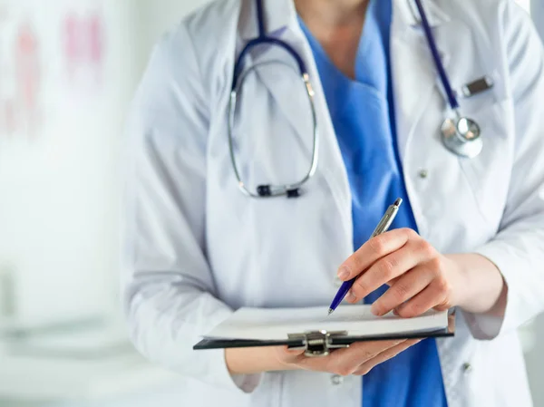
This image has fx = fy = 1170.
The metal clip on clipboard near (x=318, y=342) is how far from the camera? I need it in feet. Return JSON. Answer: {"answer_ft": 3.5}
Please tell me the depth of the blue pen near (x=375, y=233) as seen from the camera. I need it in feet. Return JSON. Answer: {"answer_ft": 3.7}
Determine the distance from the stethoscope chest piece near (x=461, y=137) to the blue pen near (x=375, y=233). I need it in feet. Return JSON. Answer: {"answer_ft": 0.7}
